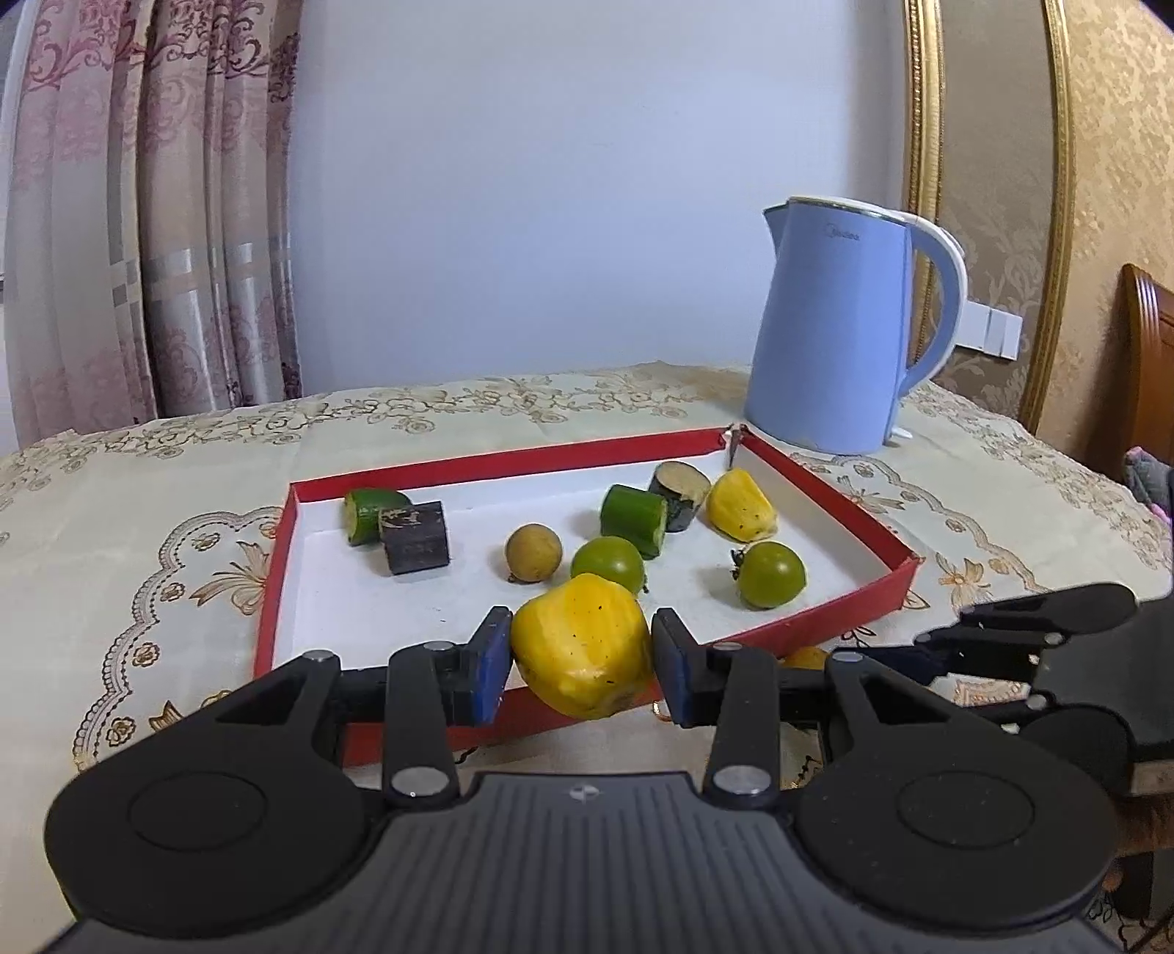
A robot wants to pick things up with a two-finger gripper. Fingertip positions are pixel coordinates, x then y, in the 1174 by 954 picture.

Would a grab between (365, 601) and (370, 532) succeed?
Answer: No

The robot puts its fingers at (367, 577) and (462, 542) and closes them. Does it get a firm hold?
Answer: Yes

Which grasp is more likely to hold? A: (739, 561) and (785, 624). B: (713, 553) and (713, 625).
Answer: A

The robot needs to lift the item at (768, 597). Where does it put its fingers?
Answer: [[704, 564], [820, 618]]

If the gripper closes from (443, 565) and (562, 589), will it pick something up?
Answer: No

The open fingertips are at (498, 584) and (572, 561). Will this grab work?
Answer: Yes

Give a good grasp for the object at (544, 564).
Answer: [[486, 562], [582, 580]]

